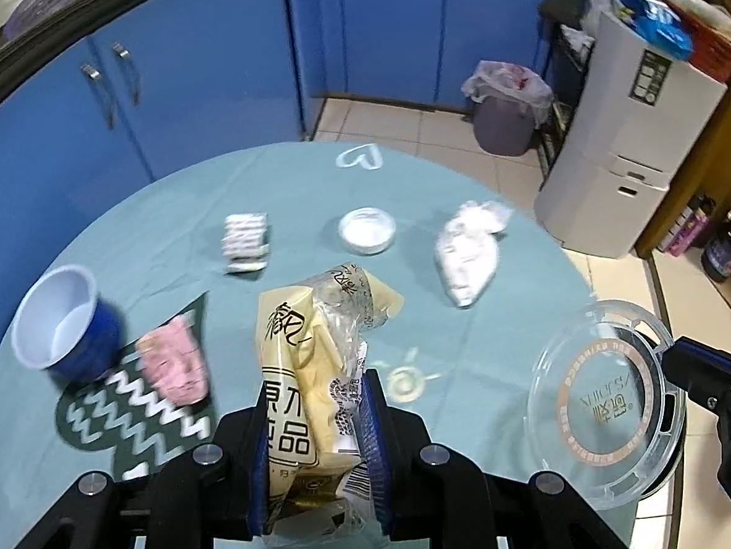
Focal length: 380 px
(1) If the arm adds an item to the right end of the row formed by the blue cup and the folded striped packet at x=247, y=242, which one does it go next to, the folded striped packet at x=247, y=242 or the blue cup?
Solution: the folded striped packet
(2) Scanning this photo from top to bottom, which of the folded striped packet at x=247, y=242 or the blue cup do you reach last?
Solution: the blue cup
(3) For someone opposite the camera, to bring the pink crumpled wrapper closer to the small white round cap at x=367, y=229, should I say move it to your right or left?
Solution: left
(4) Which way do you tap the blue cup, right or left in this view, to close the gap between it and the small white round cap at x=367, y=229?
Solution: right
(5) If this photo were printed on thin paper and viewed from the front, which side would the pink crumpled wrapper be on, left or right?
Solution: left
